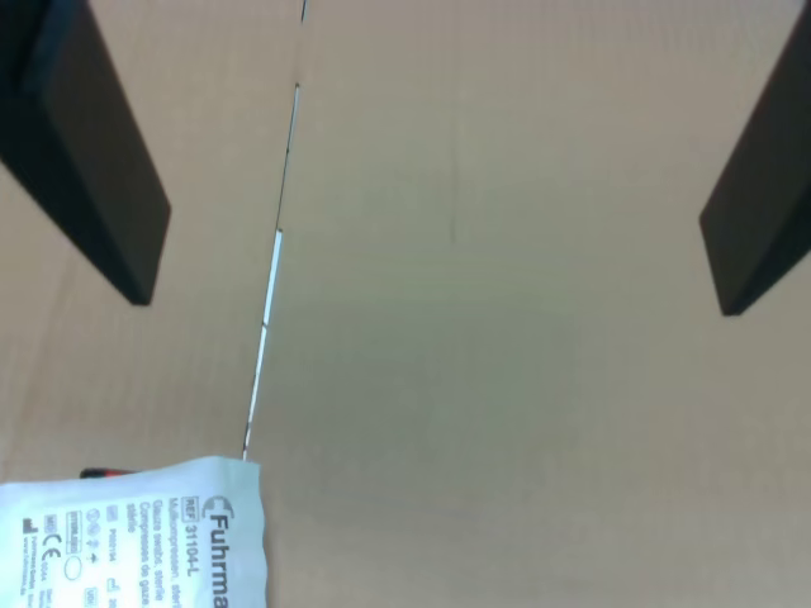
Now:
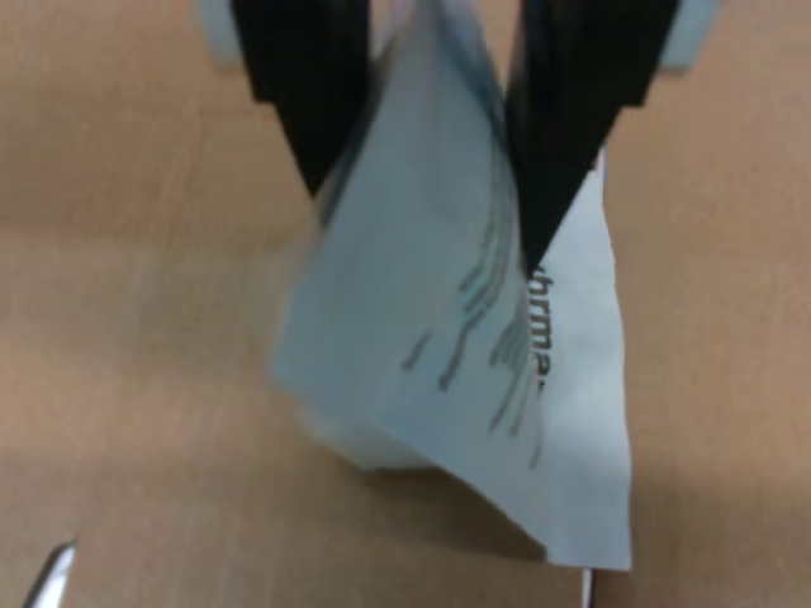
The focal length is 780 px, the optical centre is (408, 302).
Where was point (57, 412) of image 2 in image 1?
out of view
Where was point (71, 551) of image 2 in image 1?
out of view
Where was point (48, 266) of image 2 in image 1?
out of view
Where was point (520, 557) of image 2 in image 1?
out of view
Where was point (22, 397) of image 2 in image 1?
out of view
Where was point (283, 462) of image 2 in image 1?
out of view
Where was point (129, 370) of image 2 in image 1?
out of view
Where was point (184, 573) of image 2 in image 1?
out of view
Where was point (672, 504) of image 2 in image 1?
out of view
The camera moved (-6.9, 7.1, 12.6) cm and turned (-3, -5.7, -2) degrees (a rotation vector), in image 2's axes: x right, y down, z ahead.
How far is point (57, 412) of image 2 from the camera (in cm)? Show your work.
In image 1: out of view, so can't triangulate
Depth ≈ 12.1 cm
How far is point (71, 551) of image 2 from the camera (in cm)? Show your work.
In image 1: out of view, so can't triangulate
Depth ≈ 11.2 cm
